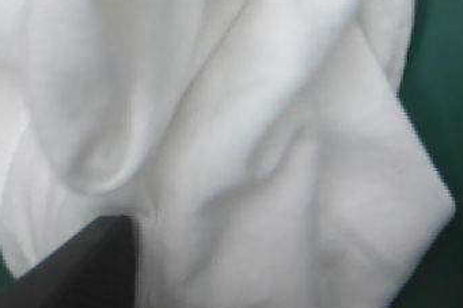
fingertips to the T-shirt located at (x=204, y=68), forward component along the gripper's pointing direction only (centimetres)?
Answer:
1.5 centimetres.
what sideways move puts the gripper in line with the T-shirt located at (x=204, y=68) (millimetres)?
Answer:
Left: 18 millimetres.
